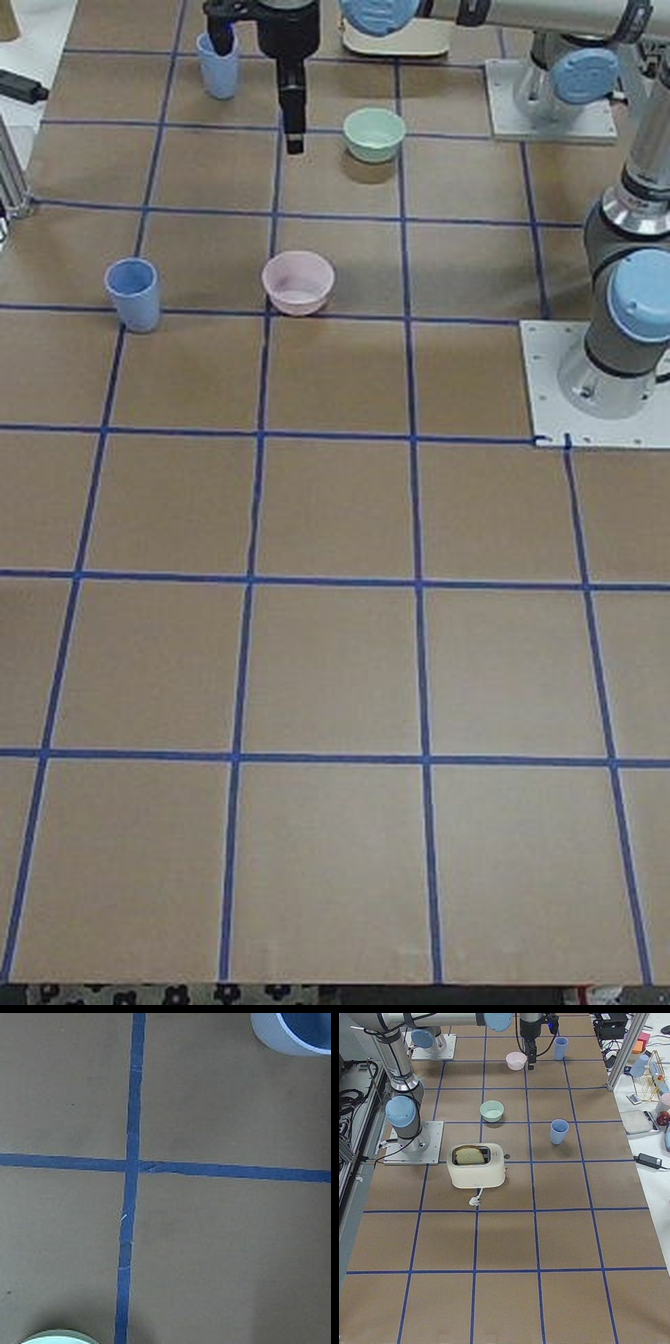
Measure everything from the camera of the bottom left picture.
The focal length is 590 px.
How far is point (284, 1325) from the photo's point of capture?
0.506 metres

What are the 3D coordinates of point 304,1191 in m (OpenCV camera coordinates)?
(0.113, 0.010, 0.495)

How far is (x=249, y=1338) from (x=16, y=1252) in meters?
0.206

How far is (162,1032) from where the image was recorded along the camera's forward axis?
1.534ft

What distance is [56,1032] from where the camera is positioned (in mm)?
458

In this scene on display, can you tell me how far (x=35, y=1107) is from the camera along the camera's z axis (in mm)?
462

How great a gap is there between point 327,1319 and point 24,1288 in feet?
0.829

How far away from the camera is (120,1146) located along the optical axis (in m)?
0.474

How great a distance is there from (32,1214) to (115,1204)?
0.221 feet

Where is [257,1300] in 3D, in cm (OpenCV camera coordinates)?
(7.6, 10.0, 50.1)

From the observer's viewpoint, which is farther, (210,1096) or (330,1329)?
(330,1329)

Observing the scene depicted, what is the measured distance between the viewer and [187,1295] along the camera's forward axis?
49.4 cm

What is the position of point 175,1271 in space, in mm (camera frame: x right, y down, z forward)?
(8, 77, 491)

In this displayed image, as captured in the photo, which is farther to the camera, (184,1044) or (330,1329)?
(330,1329)

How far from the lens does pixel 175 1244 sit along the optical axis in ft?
1.602

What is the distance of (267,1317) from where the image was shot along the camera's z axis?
50.4cm

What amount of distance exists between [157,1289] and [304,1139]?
0.562ft

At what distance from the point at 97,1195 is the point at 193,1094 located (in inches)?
4.39

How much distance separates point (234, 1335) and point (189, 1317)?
0.041m

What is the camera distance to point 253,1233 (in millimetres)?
495
